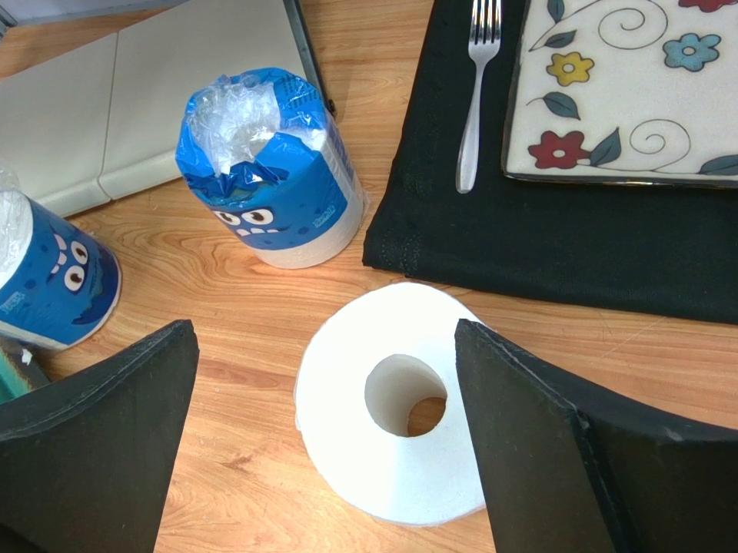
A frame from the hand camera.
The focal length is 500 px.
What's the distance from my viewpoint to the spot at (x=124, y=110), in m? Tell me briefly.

Depth: 0.512 m.

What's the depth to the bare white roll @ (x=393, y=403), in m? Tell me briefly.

0.281 m from the camera.

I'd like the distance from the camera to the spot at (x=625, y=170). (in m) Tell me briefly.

Around 0.348 m.

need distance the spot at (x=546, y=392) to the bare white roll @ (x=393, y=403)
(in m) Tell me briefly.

Around 0.198 m.

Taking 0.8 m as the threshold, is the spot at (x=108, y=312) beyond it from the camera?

Nope

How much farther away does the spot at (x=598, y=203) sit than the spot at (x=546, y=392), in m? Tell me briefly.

0.265 m more distance.

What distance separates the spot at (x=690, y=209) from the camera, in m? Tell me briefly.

Estimated at 0.337 m.

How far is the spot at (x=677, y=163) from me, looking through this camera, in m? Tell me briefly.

Around 0.342 m.

